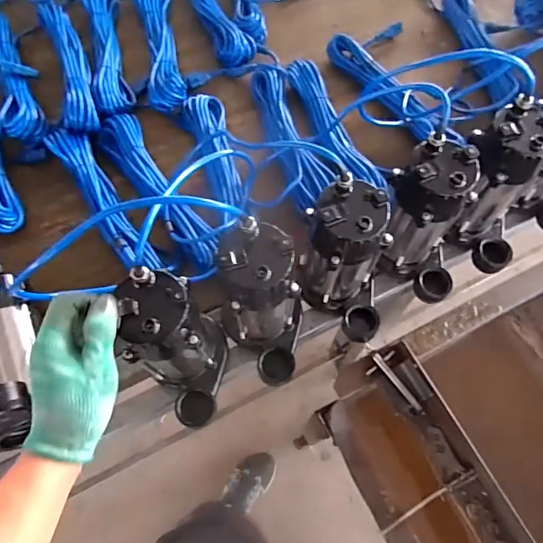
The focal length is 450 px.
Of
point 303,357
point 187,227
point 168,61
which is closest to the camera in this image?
point 187,227

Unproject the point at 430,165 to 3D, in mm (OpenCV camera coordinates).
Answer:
(194, -129, 544)

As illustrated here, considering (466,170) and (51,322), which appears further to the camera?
(466,170)

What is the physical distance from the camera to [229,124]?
88.0 centimetres

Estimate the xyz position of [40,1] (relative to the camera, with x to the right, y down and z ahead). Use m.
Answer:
(-0.481, -0.561, 0.941)

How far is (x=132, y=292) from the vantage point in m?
0.495

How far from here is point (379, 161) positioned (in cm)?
85.6

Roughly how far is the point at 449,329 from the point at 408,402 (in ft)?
0.456

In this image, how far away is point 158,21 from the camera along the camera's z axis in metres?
0.962

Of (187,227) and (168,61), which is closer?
(187,227)

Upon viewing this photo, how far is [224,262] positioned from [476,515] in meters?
0.486

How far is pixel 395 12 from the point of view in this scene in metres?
1.024

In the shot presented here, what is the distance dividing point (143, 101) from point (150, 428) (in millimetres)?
942

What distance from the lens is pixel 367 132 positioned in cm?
84.0

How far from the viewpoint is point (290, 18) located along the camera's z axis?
102.2cm

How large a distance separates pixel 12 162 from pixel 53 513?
676 mm

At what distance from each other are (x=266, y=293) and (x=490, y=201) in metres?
0.403

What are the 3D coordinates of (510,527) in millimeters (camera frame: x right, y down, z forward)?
(324, 346, 599)

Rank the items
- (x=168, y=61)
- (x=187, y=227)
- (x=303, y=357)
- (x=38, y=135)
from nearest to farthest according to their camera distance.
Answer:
(x=187, y=227)
(x=38, y=135)
(x=168, y=61)
(x=303, y=357)

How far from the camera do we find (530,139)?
0.575 metres

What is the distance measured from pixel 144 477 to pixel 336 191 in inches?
47.86

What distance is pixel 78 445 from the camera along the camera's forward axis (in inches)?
14.30

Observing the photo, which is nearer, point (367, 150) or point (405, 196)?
point (405, 196)
